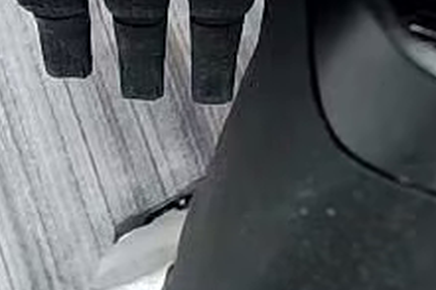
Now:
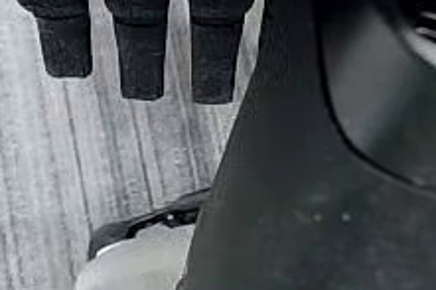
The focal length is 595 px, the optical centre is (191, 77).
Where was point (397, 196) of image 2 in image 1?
on the gripper
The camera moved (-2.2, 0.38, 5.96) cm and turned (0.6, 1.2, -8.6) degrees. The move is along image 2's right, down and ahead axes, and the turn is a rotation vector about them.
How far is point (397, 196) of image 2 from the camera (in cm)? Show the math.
Same point in image 1: it moves with the camera, so can't triangulate
Depth by eye ≈ 6.8 cm
